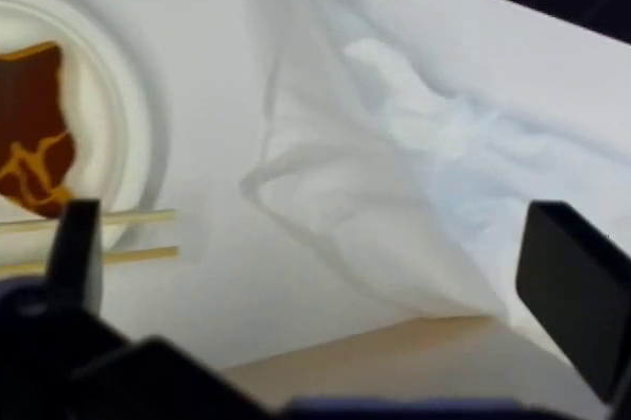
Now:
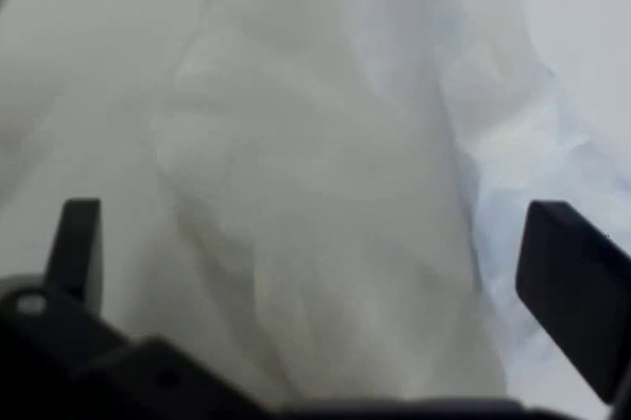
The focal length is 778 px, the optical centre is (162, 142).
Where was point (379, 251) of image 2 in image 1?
[401, 216]
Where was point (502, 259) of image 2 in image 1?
[474, 197]
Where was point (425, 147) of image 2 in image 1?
[409, 152]
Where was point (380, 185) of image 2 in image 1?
[390, 180]
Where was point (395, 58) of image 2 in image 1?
[375, 111]
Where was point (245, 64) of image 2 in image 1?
[296, 144]
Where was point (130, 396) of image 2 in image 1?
on the gripper
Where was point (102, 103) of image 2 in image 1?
[231, 189]
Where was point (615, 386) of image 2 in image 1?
on the gripper
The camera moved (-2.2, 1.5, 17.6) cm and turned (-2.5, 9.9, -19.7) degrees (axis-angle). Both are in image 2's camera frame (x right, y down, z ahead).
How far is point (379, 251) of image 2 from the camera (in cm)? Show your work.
In image 1: (401, 216)
Lens distortion: small
Without the rotation = (401, 216) rotated by (2.5, -9.9, 19.7) degrees = (230, 231)
Disparity in x = 230 − 379 = -149 px
Pixels from centre = 230 − 162 = 68 px
Depth = (focal length × move right − pixels from centre × move ahead) ÷ disparity = (778 × (-2.2) − 68 × 17.6) ÷ (-149) = (-1711.6 − 1196.8) ÷ (-149) = -2908.4 ÷ (-149) = 19.5 cm
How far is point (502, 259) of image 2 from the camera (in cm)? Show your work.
In image 1: (474, 197)
Lens distortion: small
Without the rotation = (474, 197) rotated by (2.5, -9.9, 19.7) degrees = (300, 236)
Disparity in x = 300 − 502 = -202 px
Pixels from centre = 300 − 162 = 138 px
Depth = (focal length × move right − pixels from centre × move ahead) ÷ disparity = (778 × (-2.2) − 138 × 17.6) ÷ (-202) = (-1711.6 − 2428.8) ÷ (-202) = -4140.4 ÷ (-202) = 20.5 cm
